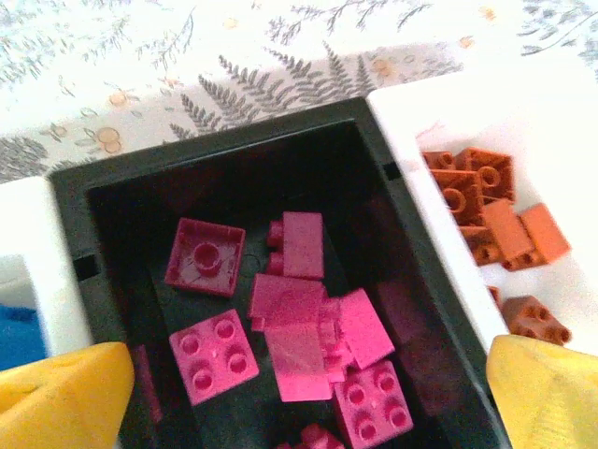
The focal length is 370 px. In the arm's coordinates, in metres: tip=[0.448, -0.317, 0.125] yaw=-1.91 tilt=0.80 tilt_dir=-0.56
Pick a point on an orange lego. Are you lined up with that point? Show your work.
Orange lego: at (528, 318)
Where the gripper would land if lowered straight down: (273, 354)
Offset right in the image ≈ 0.141 m
Offset up in the image ≈ 0.017 m
Image right, in the arm's axes = (cos(yaw), sin(yaw)) = (cos(-1.91), sin(-1.91)) = (-0.333, -0.943)
Image up, in the arm's axes = (-sin(yaw), cos(yaw)) = (0.943, -0.333)
Move = offset right × image right + offset up × image up = 0.141 × (-0.333, -0.943) + 0.017 × (0.943, -0.333) = (-0.031, -0.139) m
New position = tip + move = (0.448, -0.317) + (-0.031, -0.139) = (0.417, -0.456) m
Length of the move = √((-0.031)² + (-0.139)²) = 0.142 m
Lined up (within 0.02 m)? 0.142 ≥ 0.02, so no
